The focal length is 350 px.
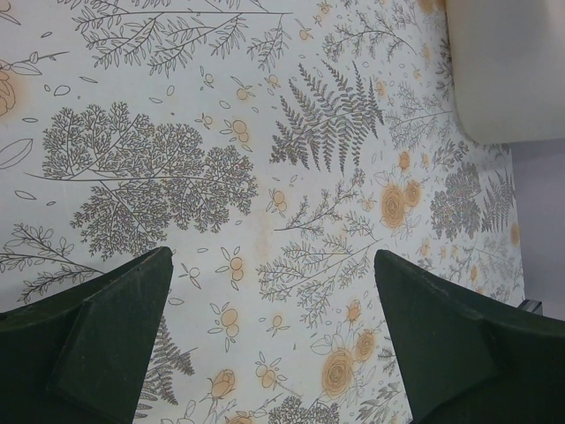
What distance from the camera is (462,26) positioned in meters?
0.416

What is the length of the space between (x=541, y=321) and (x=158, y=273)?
0.120 meters

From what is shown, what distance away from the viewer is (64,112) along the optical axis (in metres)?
0.178

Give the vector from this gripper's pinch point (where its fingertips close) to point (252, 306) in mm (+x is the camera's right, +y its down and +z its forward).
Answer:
(-16, 48, 98)

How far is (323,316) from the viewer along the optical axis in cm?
29.2

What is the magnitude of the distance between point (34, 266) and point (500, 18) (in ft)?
1.593

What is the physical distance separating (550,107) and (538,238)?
30.8 cm

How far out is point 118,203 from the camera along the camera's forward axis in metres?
0.194

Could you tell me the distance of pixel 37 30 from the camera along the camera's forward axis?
17.2cm

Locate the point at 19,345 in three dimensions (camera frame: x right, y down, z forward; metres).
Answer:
(-0.047, 0.024, 0.062)

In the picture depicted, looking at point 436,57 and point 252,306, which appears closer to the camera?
point 252,306

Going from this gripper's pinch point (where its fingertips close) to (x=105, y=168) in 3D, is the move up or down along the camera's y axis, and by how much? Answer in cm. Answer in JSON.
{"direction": "up", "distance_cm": 4.4}

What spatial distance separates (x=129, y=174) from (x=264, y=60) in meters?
0.135

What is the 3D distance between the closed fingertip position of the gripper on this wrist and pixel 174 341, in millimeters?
105

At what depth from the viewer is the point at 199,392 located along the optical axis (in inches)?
8.71

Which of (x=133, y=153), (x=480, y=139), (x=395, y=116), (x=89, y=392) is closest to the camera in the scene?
(x=89, y=392)

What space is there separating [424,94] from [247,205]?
0.287 m

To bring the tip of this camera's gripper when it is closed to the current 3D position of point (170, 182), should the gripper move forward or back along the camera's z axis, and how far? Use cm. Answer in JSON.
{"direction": "forward", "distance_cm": 6.3}

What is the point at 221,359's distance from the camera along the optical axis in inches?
9.10

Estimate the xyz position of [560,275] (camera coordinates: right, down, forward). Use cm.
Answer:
(50.0, 10.5, 60.1)

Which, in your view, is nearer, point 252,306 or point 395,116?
point 252,306

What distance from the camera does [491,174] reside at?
0.531m

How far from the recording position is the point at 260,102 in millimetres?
257

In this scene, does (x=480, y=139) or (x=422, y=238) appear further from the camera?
(x=480, y=139)

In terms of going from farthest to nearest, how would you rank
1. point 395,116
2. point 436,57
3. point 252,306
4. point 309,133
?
point 436,57 > point 395,116 > point 309,133 > point 252,306

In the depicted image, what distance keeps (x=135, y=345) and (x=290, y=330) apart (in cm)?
17.4

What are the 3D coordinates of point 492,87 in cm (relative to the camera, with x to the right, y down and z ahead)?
(26.2, -15.4, 41.4)
